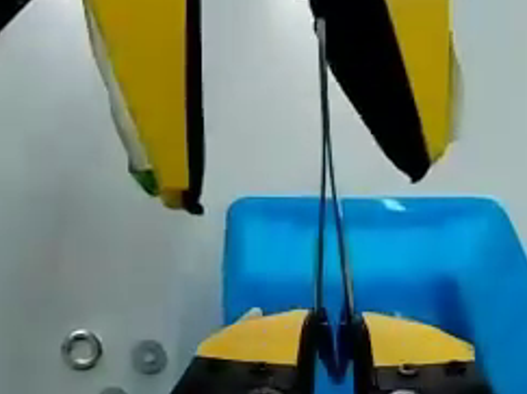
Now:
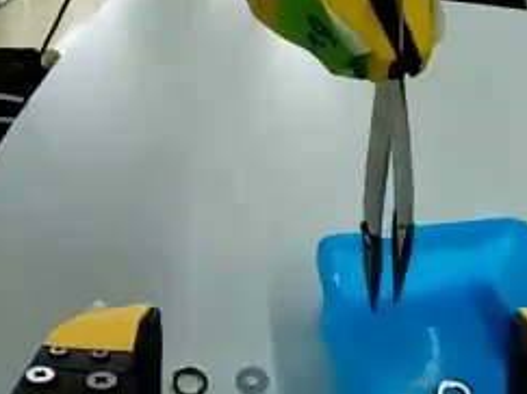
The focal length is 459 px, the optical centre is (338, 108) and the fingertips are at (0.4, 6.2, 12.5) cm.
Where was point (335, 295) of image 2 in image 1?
[237, 269]
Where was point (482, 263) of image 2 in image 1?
[447, 248]
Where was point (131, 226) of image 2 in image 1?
[66, 177]
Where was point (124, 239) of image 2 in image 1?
[56, 191]
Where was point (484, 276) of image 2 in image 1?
[448, 263]
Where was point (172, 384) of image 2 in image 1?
[62, 350]
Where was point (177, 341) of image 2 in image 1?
[81, 304]
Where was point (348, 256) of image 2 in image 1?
[265, 225]
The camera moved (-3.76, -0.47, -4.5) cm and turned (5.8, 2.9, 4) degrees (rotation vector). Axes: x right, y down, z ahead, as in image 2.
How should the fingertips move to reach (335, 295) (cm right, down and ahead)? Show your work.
In image 1: (237, 269)
Lens distortion: noticeable, but triangulation still works here
Corrected for the turn = (237, 269) rotated by (-5.8, -2.9, -4) degrees = (221, 334)
Disparity in x = 221 - 335 = -114 px
Pixels from centre = 221 - 338 = -117 px
Depth = (focal length · move right - pixels from centre · move ahead) / disparity = (459 · (-3.76) - (-117) · (-4.5)) / (-114) = (-1725.84 - 526.5) / (-114) = -2252.34 / (-114) = 19.8 cm
Right of the camera ≈ -0.1 cm
Down from the camera ≈ 8.6 cm
From the fingertips = (right, down, depth) - fingertips = (-0.1, 8.6, 19.8) - (0.4, 6.2, 12.5) = (-0.5, 2.4, 7.3) cm
Would closing now pinch that exact spot? no
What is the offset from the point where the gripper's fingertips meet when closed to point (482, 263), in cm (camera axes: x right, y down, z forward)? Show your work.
In image 1: (447, 248)
Lens distortion: too large to triangulate
Estimated depth ≈ 24.7 cm
Right of the camera ≈ 8.4 cm
Down from the camera ≈ 9.0 cm
From the fingertips = (right, down, depth) - fingertips = (8.4, 9.0, 24.7) - (0.4, 6.2, 12.5) = (8.0, 2.8, 12.2) cm
Would closing now pinch that exact spot? no
